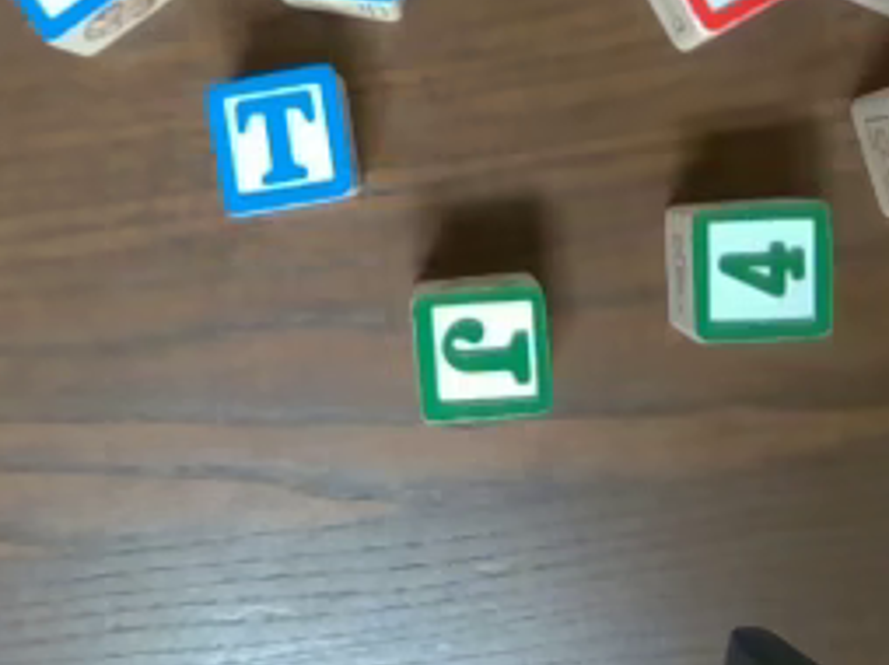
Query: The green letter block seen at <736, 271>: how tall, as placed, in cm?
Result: 3.0 centimetres
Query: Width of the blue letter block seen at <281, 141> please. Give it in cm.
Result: 3.0 centimetres
